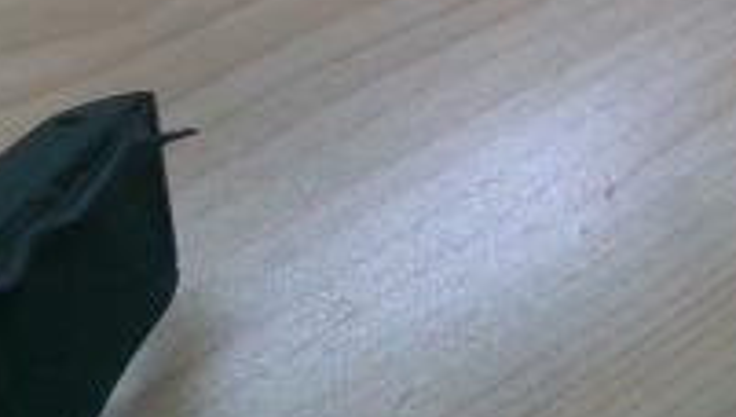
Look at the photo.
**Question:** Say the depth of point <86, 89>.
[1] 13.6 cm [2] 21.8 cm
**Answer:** 1

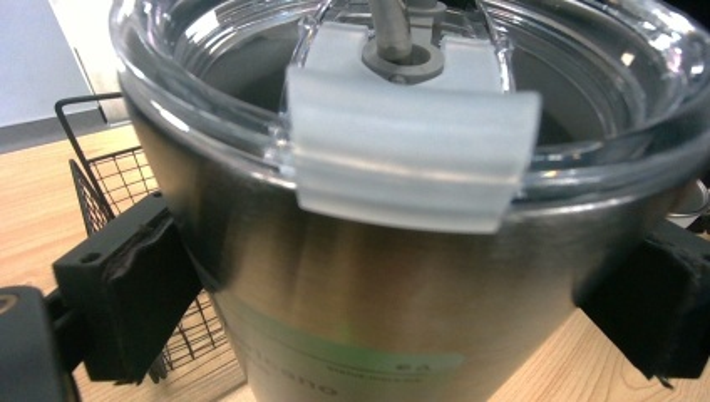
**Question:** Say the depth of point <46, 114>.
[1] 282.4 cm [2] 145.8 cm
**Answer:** 2

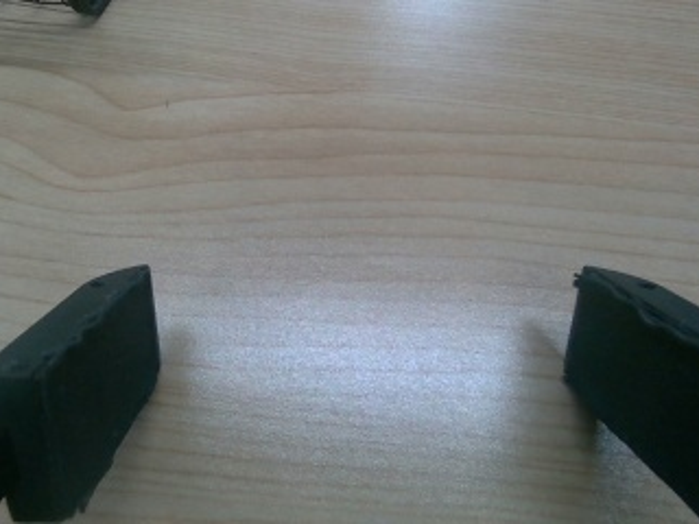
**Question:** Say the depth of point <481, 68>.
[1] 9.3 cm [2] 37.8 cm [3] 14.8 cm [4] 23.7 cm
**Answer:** 3

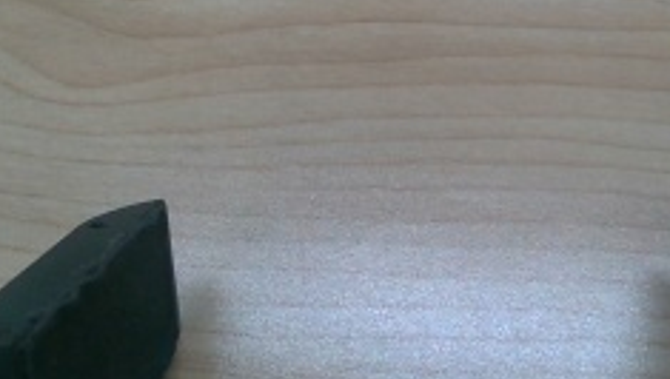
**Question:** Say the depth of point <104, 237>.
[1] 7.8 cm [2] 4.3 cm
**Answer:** 1

